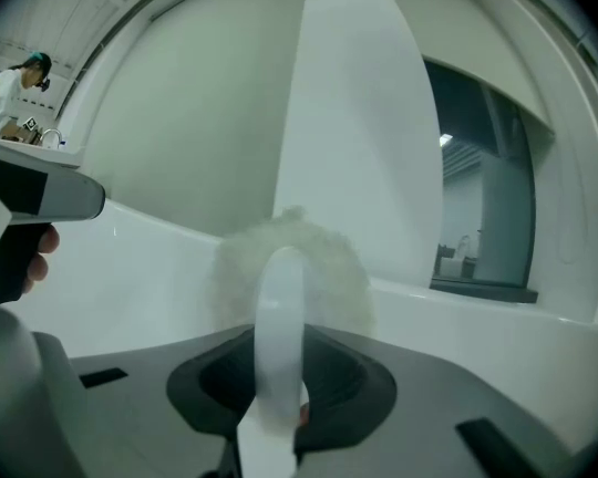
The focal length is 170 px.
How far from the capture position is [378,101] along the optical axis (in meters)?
0.179

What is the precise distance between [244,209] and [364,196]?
308 mm

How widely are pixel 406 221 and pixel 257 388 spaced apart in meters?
0.216

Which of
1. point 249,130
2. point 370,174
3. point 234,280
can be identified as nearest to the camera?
point 234,280

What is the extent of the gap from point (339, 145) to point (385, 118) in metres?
0.077

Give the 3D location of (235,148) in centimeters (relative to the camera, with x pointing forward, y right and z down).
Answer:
(40.1, -16.9, -24.3)

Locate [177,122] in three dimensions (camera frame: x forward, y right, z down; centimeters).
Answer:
(41.7, -40.0, -39.4)

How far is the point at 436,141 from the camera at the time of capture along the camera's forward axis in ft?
0.554

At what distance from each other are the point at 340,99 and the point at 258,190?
275mm

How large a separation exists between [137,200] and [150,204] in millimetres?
75

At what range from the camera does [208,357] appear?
59 millimetres

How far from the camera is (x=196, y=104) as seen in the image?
0.408m

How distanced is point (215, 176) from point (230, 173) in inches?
1.88

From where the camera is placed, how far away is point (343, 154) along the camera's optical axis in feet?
0.614

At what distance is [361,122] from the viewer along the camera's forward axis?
0.601ft

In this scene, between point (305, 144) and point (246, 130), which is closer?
point (305, 144)

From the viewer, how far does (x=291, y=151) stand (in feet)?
0.637

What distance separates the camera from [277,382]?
0.086 meters

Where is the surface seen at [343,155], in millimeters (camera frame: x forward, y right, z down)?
(187, 54, -100)

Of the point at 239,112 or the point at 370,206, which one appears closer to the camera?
the point at 370,206

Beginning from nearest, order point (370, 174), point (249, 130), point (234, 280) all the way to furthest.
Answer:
point (234, 280) → point (370, 174) → point (249, 130)

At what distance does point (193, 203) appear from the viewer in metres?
0.419

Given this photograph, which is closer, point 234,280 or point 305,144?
point 234,280
